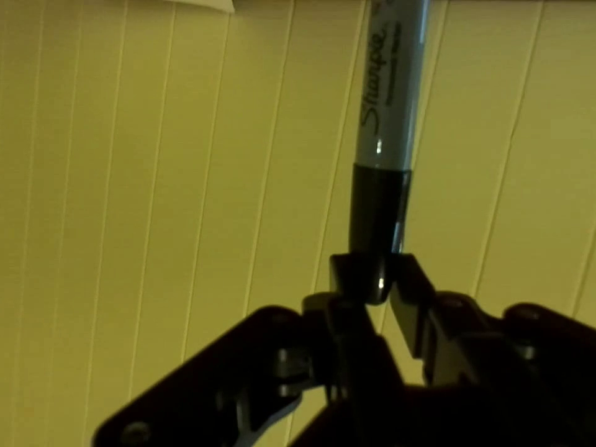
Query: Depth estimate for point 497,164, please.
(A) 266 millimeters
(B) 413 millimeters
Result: (B) 413 millimeters
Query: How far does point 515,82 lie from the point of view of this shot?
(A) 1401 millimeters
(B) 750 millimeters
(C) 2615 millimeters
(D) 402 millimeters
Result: (D) 402 millimeters
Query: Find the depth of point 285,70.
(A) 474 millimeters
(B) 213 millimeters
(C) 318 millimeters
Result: (A) 474 millimeters
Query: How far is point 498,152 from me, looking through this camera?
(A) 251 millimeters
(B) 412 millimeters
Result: (B) 412 millimeters
